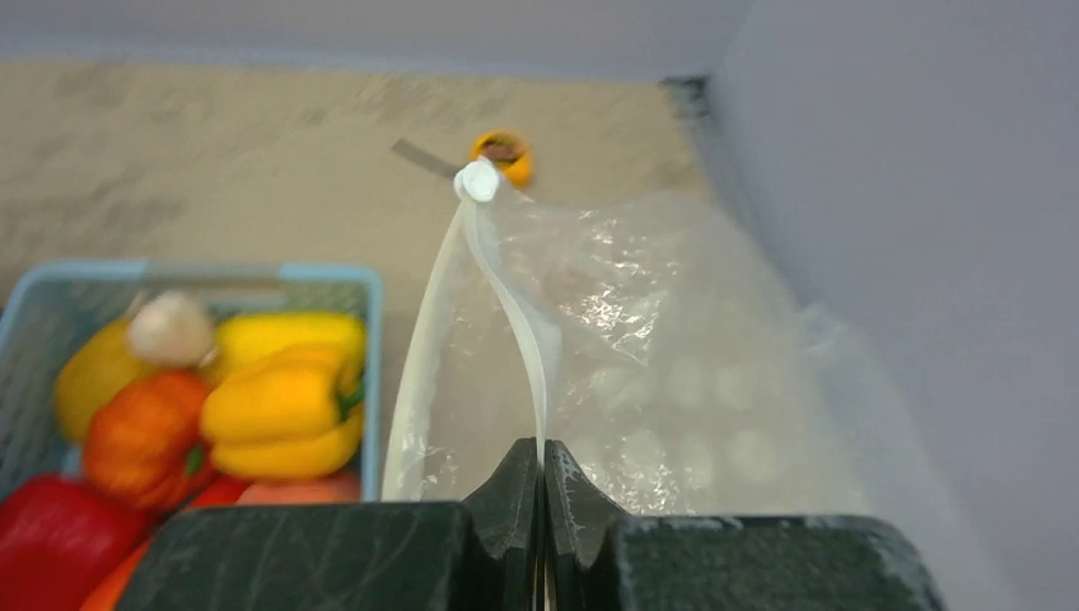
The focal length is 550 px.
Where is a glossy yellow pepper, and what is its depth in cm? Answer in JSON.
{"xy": [283, 410], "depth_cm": 30.3}
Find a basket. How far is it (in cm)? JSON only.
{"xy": [73, 295], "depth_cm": 34.8}
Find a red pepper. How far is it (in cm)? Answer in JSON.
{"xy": [69, 531], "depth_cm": 28.5}
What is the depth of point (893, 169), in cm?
45.5
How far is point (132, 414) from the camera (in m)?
0.31
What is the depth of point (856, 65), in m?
0.49
